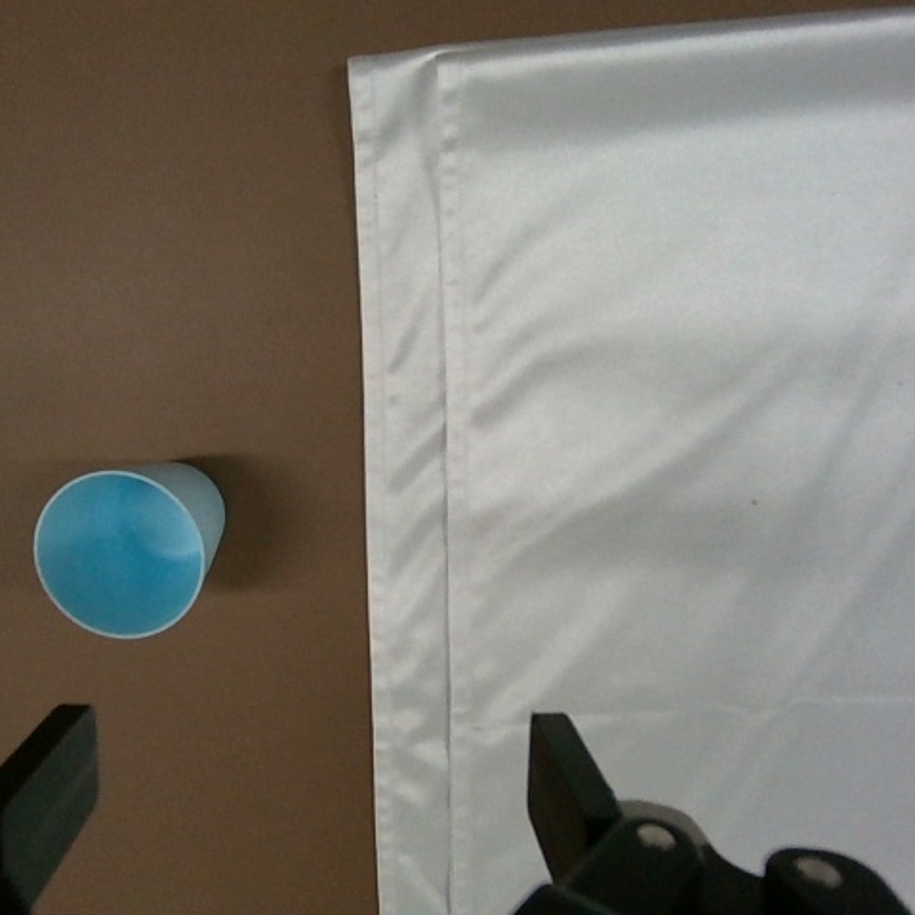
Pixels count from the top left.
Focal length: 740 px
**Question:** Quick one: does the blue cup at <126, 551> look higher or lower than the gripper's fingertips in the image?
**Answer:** Higher

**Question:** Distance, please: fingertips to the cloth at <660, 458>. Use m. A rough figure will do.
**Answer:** Approx. 0.28m

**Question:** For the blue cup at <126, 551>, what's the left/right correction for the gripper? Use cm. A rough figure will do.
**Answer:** 11cm left

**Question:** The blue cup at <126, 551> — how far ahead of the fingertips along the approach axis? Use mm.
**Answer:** Approx. 229mm

